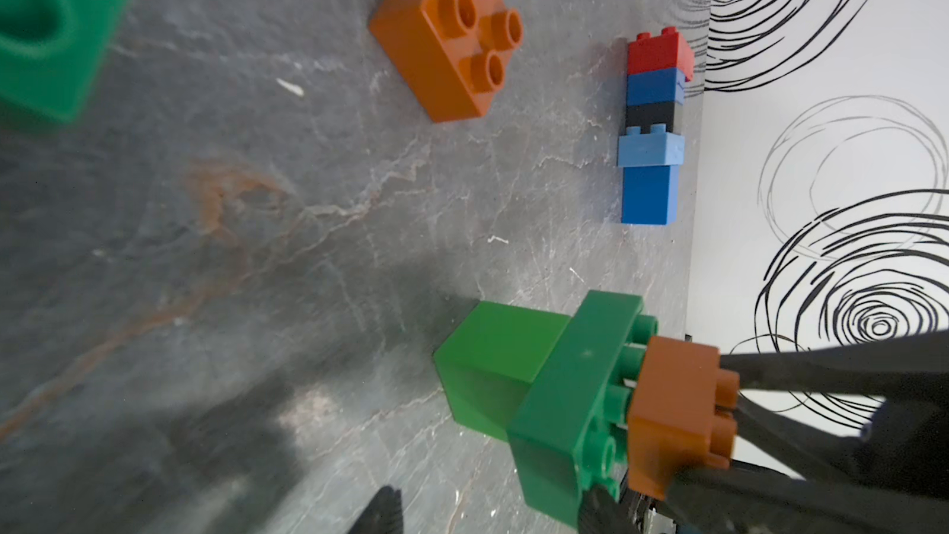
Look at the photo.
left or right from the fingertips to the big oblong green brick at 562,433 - right
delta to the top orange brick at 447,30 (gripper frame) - 1.0 cm left; 9.4 cm up; 5.0 cm forward
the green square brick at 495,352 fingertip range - 4.3 cm
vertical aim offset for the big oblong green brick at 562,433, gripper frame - 1.3 cm up
